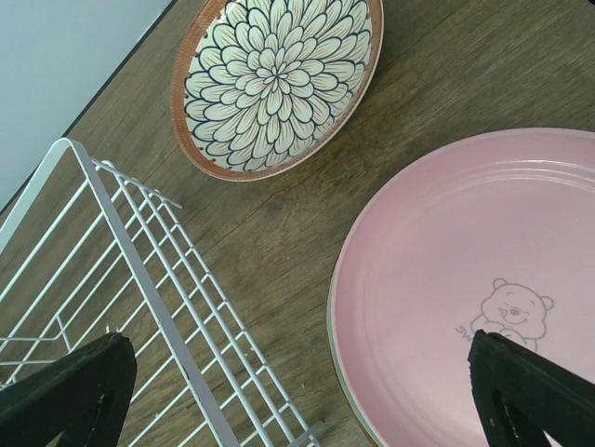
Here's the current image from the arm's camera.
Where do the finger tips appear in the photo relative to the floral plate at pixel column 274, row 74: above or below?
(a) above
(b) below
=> b
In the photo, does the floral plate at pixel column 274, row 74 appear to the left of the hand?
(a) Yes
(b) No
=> a
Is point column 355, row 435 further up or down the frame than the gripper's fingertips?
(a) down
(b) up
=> a
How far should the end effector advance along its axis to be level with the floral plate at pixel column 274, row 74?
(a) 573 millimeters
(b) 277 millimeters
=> b
